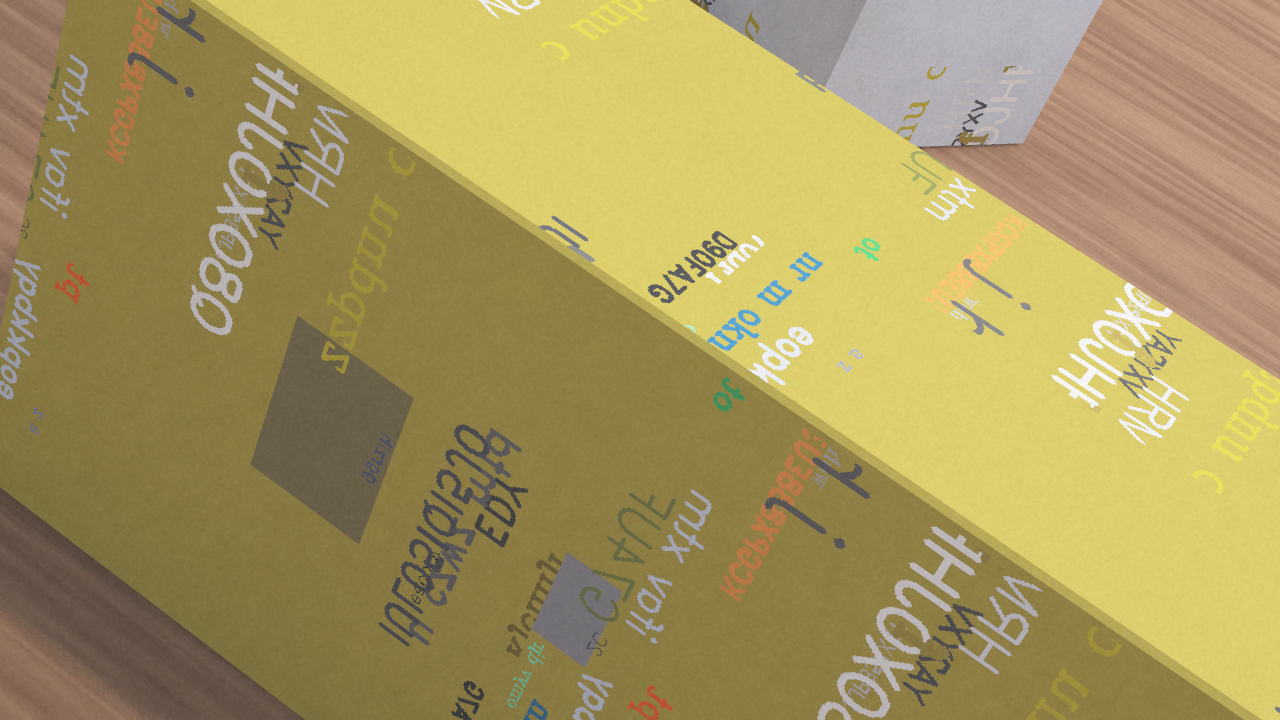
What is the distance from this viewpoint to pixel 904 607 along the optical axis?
269 mm

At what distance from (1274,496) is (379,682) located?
5.06 inches

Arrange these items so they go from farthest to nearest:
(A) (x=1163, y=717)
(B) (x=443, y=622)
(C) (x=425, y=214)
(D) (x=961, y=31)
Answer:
1. (D) (x=961, y=31)
2. (B) (x=443, y=622)
3. (C) (x=425, y=214)
4. (A) (x=1163, y=717)

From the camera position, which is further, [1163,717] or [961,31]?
[961,31]

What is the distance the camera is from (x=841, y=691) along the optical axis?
280 millimetres

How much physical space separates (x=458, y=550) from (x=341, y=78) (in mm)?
67

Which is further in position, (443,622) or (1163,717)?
(443,622)

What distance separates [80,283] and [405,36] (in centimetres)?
6.4

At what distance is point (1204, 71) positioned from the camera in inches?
23.27

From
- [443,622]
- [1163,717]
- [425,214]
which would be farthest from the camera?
[443,622]

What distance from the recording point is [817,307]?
0.280 m

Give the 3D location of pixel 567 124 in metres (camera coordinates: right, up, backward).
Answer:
(-0.009, 0.031, -0.291)

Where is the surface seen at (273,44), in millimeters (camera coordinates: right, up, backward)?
(-46, 40, -282)

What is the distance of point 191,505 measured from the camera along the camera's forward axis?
12.95 inches

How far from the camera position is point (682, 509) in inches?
11.04

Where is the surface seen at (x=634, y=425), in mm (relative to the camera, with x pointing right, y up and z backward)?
(-1, -8, -278)

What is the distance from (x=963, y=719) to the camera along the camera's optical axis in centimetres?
27.2

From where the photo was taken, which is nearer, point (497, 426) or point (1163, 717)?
point (1163, 717)

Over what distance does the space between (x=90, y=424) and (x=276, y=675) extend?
0.047 meters

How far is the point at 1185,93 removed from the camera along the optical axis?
57.9 centimetres

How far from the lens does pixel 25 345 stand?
13.08 inches

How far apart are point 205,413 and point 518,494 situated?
53mm

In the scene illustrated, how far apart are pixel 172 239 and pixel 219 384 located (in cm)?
2.2
